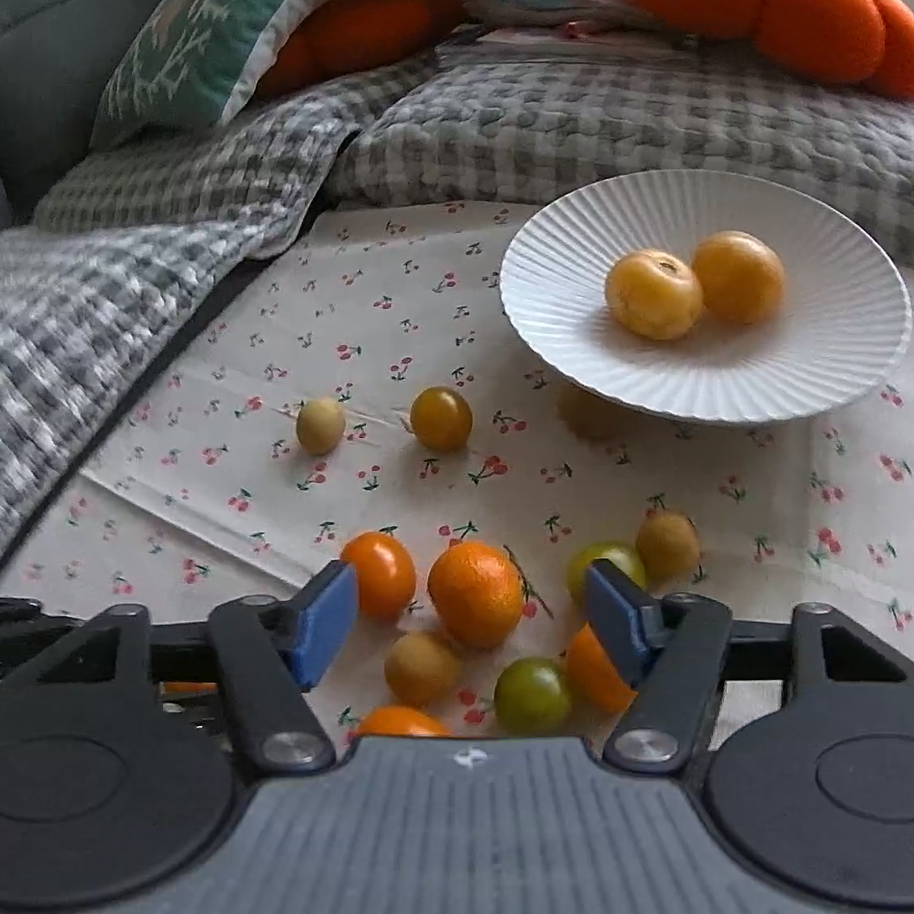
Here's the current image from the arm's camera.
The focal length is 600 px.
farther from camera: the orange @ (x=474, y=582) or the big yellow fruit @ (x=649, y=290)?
The big yellow fruit.
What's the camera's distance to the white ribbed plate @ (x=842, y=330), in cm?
Approximately 24.8 cm.
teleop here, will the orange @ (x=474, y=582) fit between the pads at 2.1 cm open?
No.
